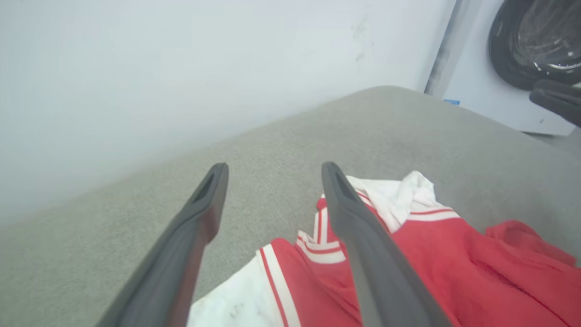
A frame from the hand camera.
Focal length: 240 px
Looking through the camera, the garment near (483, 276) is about 209 millimeters away.
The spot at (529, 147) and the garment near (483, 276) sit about 343 millimeters from each other.
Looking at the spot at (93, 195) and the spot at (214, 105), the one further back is the spot at (214, 105).
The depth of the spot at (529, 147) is 407 millimeters.
